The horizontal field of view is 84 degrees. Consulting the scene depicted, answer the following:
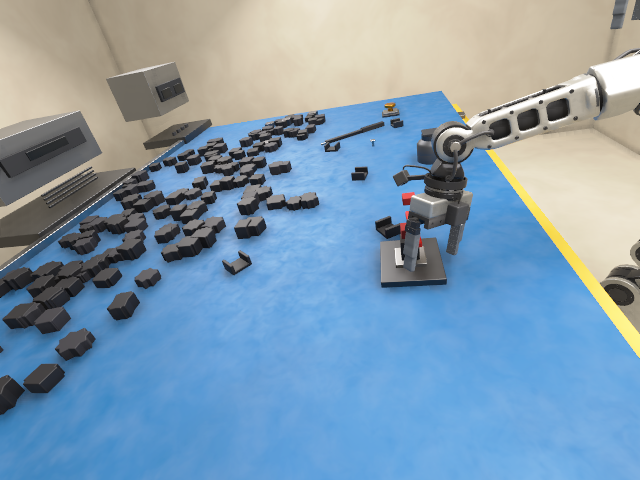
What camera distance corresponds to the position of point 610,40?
2611 mm

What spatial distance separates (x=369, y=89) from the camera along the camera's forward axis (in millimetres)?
3012

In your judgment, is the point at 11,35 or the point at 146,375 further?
the point at 11,35

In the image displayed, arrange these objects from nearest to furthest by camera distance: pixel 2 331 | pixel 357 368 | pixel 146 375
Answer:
1. pixel 357 368
2. pixel 146 375
3. pixel 2 331

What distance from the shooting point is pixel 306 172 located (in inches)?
49.42

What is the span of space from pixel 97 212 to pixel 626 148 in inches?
130.75

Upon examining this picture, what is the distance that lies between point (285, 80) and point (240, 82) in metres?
0.41

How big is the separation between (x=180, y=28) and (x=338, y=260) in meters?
3.06

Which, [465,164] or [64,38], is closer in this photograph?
[465,164]

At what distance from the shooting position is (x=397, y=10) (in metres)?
2.68

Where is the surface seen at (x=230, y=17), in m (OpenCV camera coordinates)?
(-0.721, -1.793, 2.848)

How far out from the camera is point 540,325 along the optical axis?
0.54 meters

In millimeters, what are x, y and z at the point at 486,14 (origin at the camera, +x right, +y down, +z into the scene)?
(1235, -1673, 2621)

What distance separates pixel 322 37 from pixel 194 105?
1.32 metres

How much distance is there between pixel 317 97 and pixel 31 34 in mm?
2074

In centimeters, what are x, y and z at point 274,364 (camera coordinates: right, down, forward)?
(-7.4, 20.2, 57.3)

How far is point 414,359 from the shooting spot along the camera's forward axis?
534 millimetres

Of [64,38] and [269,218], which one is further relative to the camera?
[64,38]

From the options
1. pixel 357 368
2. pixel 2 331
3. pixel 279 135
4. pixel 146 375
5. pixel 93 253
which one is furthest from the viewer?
pixel 279 135

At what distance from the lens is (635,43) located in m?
2.38

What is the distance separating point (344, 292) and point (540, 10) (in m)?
3.01

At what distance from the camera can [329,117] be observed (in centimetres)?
185.1

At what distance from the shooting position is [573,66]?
8.959ft
